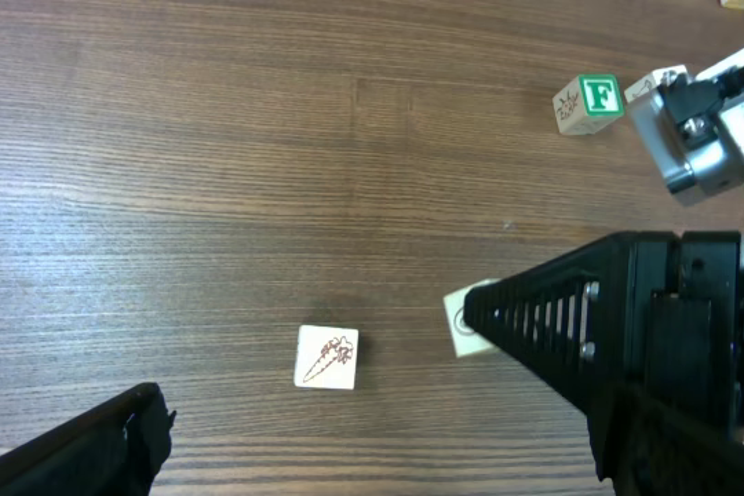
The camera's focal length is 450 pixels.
What lateral correction lines the TCP up with the small pale cube at x=325, y=343 (cm)?
left: 3.0
Is the small pale cube at x=325, y=343 beyond where the jaws end up after a 22 cm advance along their pointing direction? (yes/no)
no
